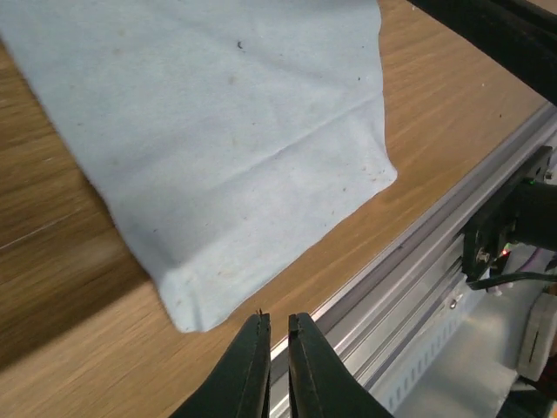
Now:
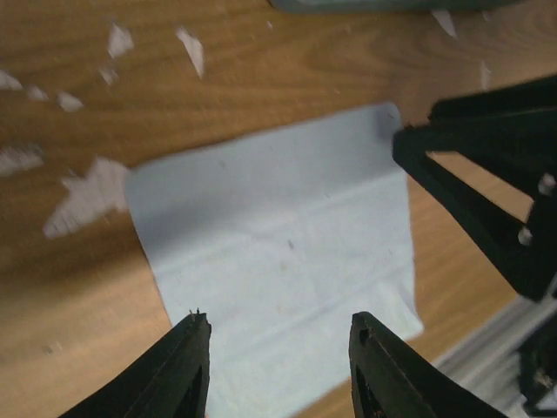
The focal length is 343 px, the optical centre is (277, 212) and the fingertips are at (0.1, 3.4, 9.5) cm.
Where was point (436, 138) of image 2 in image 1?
out of view
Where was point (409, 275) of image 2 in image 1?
[380, 111]
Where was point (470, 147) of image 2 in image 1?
out of view
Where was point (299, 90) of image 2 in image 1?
out of view
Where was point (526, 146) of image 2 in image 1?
out of view
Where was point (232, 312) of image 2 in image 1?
[170, 142]
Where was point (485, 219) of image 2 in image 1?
out of view
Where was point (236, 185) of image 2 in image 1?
out of view
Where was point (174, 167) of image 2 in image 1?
out of view
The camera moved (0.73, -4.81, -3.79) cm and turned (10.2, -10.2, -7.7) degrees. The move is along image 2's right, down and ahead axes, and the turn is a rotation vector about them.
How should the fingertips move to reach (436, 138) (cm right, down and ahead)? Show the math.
Match in image 1: out of view, so can't triangulate
Estimated depth ≈ 13.0 cm
Right of the camera = (x − centre x) × depth / focal length = (436 − 277) × 13.0 / 343 = 6.0 cm
Down from the camera = (y − centre y) × depth / focal length = (138 − 212) × 13.0 / 343 = -2.8 cm
From the fingertips = (right, down, depth) − fingertips = (6.0, -2.8, 13.0) − (0.1, 3.4, 9.5) = (5.9, -6.2, 3.5) cm
Is that point where the fingertips would close? no
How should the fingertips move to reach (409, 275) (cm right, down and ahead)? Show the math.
Match in image 1: (380, 111)
Lens distortion: small
Without the rotation = (380, 111) rotated by (-10.2, 10.2, 7.7) degrees = (456, 189)
Disparity in y = 189 − 275 = -86 px
Pixels from centre = 189 − 212 = -23 px
Depth = (focal length × move down − pixels from centre × move ahead) / disparity = (343 × (-4.81) − (-23) × (-3.79)) / (-86) = (-1649.83 − 87.17) / (-86) = -1737 / (-86) = 20.2 cm
Right of the camera = (x − centre x) × depth / focal length = (409 − 277) × 20.2 / 343 = 7.8 cm
Down from the camera = (y − centre y) × depth / focal length = (275 − 212) × 20.2 / 343 = 3.7 cm
From the fingertips = (right, down, depth) − fingertips = (7.8, 3.7, 20.2) − (0.1, 3.4, 9.5) = (7.7, 0.3, 10.7) cm
Is that point where the fingertips would close? no
